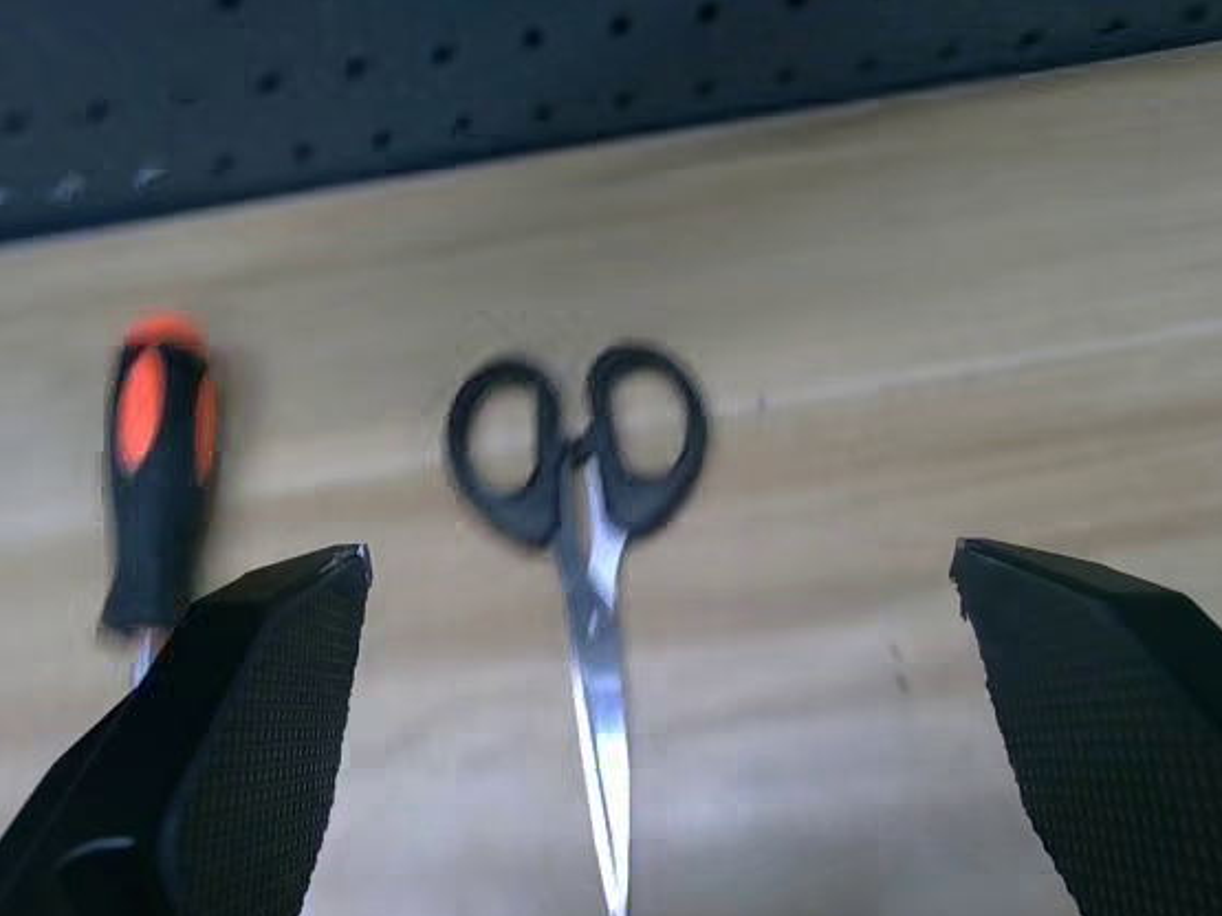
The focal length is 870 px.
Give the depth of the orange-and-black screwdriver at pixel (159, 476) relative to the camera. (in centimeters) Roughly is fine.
Approx. 22 centimeters.

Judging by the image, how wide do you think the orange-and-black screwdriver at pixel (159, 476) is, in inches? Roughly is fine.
Approx. 1 inch.

